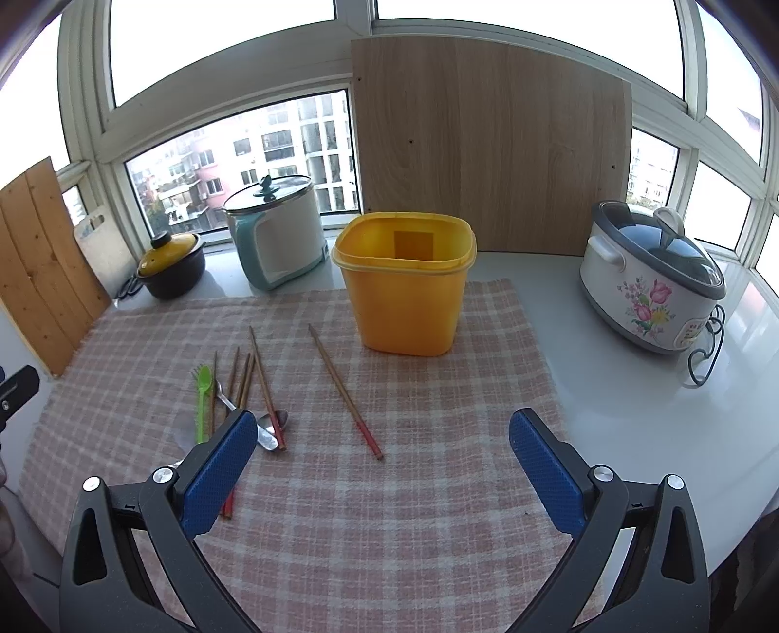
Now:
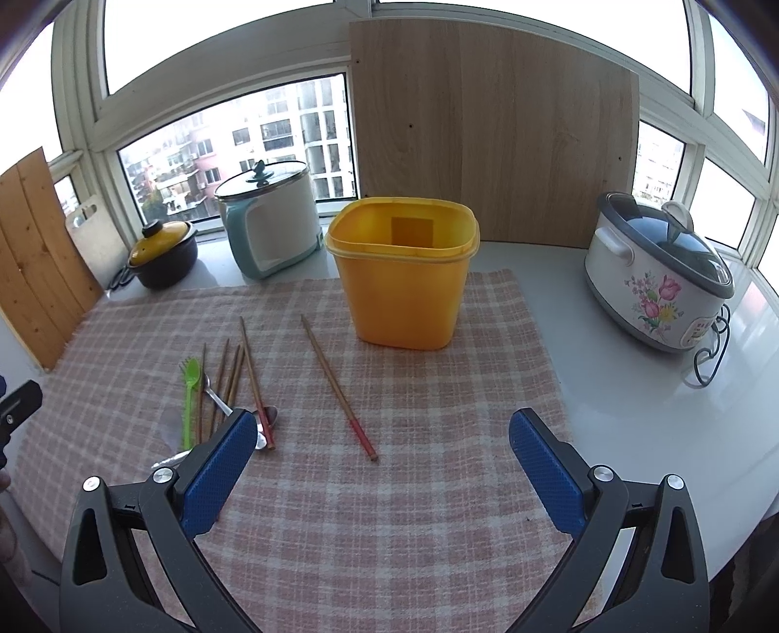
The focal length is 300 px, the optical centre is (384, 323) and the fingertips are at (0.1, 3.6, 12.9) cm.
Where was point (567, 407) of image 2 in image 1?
[564, 409]
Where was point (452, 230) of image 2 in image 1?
[450, 243]
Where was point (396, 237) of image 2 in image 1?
[399, 251]
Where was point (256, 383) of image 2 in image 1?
[267, 389]
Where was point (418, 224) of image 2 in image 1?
[420, 237]
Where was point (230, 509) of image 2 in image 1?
[243, 507]
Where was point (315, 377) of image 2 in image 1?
[323, 383]
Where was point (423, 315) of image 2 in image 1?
[425, 324]
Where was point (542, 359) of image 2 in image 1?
[538, 363]
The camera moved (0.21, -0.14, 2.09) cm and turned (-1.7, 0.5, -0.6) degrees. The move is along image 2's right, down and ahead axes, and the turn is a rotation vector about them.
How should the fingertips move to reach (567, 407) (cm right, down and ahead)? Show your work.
In image 1: (564, 409)
Lens distortion: too large to triangulate
Depth ~ 27.2 cm
Right of the camera ~ 19.9 cm
Down from the camera ~ 9.1 cm
Offset = (right, down, depth) - fingertips = (19.9, 9.1, 27.2) - (0.1, 3.6, 12.9) = (19.8, 5.5, 14.3) cm
Between the fingers? no
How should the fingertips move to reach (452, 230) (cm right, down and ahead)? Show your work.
In image 1: (450, 243)
Lens distortion: small
Without the rotation = (450, 243) rotated by (1.7, -0.5, 0.6) degrees = (449, 234)
Shift in y = 234 - 230 = 4 px, too small to triangulate
Depth ~ 32.3 cm
Right of the camera ~ 7.7 cm
Down from the camera ~ -10.6 cm
Offset = (right, down, depth) - fingertips = (7.7, -10.6, 32.3) - (0.1, 3.6, 12.9) = (7.6, -14.2, 19.4) cm
Between the fingers? no
